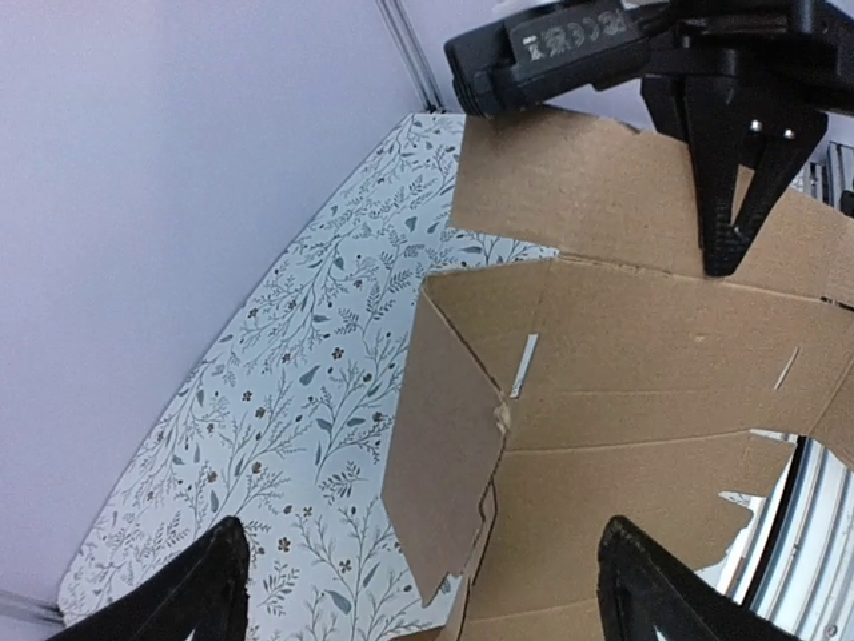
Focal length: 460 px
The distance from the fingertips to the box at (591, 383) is 11.8 centimetres.
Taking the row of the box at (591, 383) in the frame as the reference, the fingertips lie below it.
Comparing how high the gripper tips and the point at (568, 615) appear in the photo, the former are higher.
